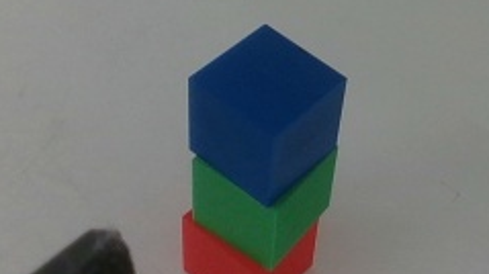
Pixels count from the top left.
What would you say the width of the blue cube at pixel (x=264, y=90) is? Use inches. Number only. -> 2.8
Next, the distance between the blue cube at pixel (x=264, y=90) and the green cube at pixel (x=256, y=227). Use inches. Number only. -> 2.9
